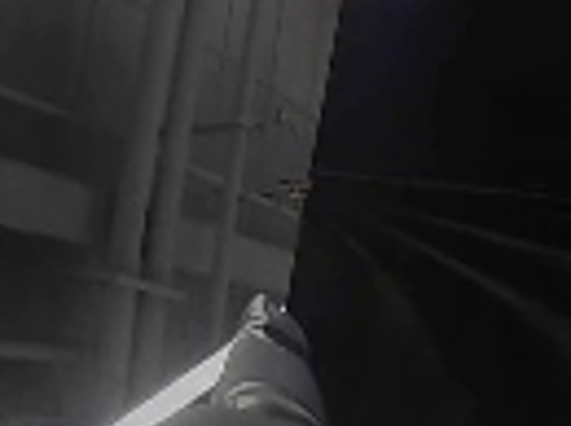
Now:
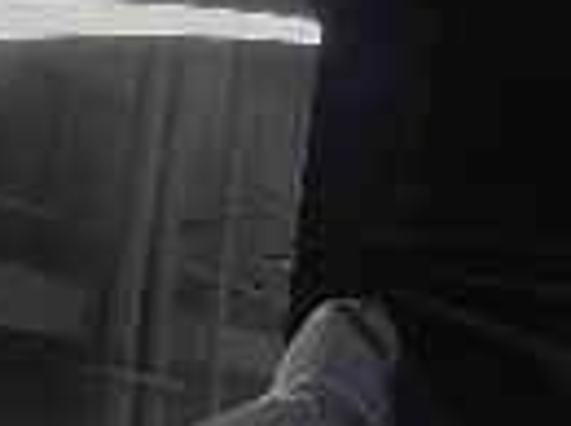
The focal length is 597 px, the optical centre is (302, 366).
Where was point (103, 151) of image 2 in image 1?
[115, 46]
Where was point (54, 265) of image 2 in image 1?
[59, 162]
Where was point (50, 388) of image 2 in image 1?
[50, 288]
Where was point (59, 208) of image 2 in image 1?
[66, 103]
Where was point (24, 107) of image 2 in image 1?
out of view
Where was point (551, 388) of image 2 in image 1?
[566, 374]
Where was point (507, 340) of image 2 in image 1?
[524, 313]
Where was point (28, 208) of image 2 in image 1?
[34, 103]
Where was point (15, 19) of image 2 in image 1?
out of view
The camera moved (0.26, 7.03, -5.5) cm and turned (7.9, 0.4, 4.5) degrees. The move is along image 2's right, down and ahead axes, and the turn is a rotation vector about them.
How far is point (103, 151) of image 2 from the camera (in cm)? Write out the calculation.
Match in image 1: (115, 46)
Lens distortion: too large to triangulate
Depth by eye ~ 241.8 cm
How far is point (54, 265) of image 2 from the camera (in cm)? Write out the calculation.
Match in image 1: (59, 162)
Lens distortion: too large to triangulate
Depth by eye ~ 228.8 cm
